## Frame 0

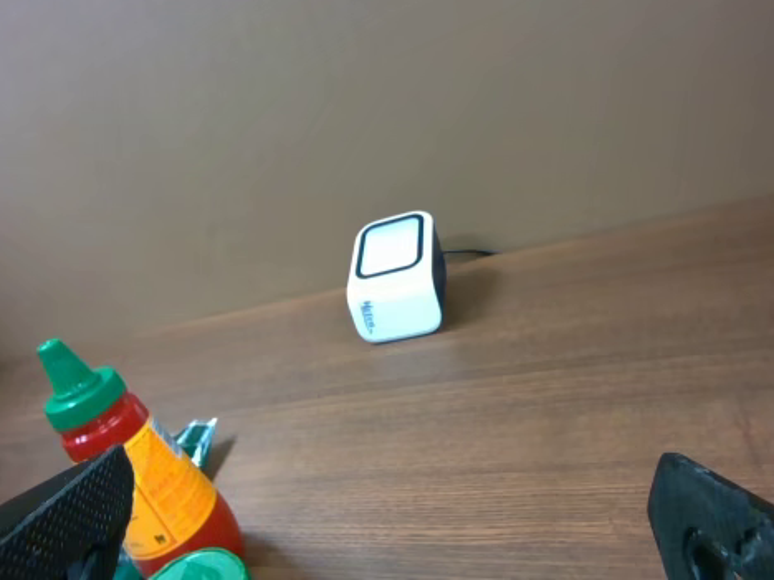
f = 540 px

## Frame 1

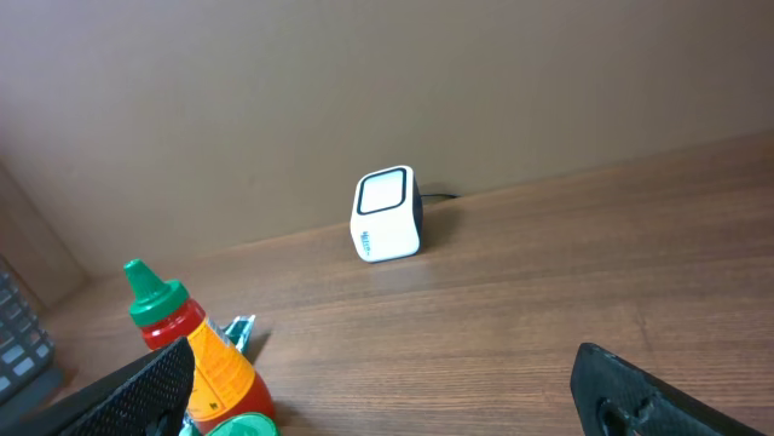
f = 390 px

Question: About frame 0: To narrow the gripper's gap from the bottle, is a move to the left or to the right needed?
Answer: left

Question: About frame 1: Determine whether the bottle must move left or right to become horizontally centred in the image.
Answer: right

